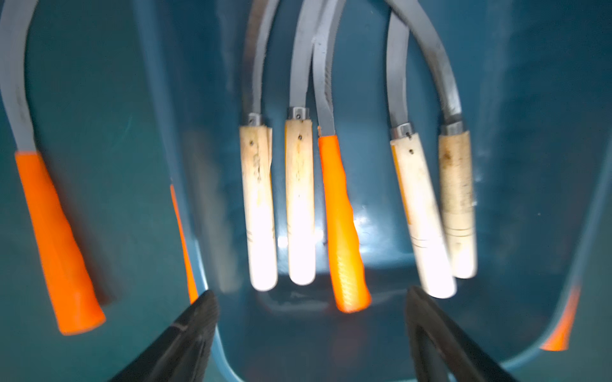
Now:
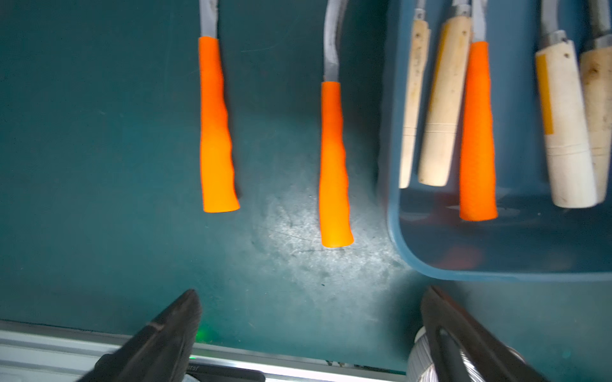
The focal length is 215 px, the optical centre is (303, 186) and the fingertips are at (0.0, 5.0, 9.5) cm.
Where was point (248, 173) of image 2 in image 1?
[113, 277]
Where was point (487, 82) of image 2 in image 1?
[341, 177]
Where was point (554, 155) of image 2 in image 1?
[414, 244]
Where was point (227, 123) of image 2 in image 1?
[73, 238]
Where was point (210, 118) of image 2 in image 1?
[48, 240]
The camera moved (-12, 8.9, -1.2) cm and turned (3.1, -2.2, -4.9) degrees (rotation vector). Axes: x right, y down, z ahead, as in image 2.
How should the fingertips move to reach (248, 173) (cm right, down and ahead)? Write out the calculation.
Match in image 1: (113, 277)
Lens distortion: small
Corrected for the turn = (113, 277) rotated by (-3.1, 2.2, 4.9) degrees = (116, 271)
Shift in x = 116 - 248 = -132 px
Pixels from centre = 116 - 303 = -187 px
Depth = (focal length × move right - pixels from centre × move ahead) / shift = (215 × (-12) - (-187) × (-1.2)) / (-132) = (-2580 - 224.4) / (-132) = -2804.4 / (-132) = 21.2 cm
Right of the camera = (x - centre x) × depth / focal length = (248 - 303) × 21.2 / 215 = -5.4 cm
Down from the camera = (y - centre y) × depth / focal length = (173 - 186) × 21.2 / 215 = -1.3 cm
Offset = (right, down, depth) - fingertips = (-5.4, -1.3, 21.2) - (0.0, 5.0, 9.5) = (-5.4, -6.3, 11.7) cm
Between the fingers? no
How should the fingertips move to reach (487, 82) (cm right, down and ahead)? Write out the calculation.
Match in image 1: (341, 177)
Lens distortion: small
Corrected for the turn = (341, 177) rotated by (-3.1, 2.2, 4.9) degrees = (350, 192)
Shift in x = 350 - 487 = -137 px
Pixels from centre = 350 - 303 = 47 px
Depth = (focal length × move right - pixels from centre × move ahead) / shift = (215 × (-12) - 47 × (-1.2)) / (-137) = (-2580 - (-56.4)) / (-137) = -2523.6 / (-137) = 18.4 cm
Right of the camera ≈ 15.8 cm
Down from the camera ≈ -8.4 cm
Offset = (right, down, depth) - fingertips = (15.8, -8.4, 18.4) - (0.0, 5.0, 9.5) = (15.8, -13.4, 8.9) cm
Between the fingers? no
